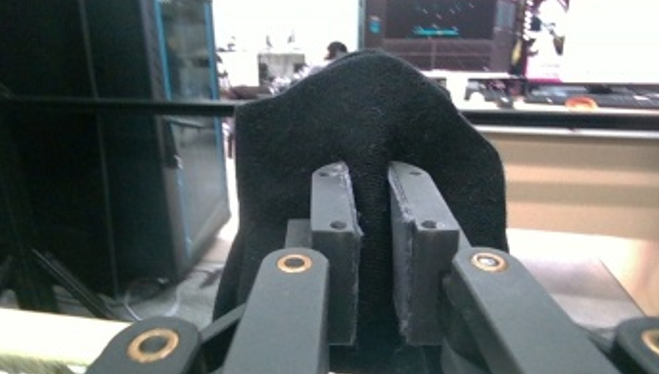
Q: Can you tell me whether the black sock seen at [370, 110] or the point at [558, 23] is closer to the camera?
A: The black sock seen at [370, 110].
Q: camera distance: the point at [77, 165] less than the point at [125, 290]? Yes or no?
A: Yes.
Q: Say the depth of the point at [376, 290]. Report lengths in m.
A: 0.11 m.
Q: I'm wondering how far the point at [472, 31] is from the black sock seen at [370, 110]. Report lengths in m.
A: 1.65 m.
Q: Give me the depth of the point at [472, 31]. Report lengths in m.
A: 1.57 m.
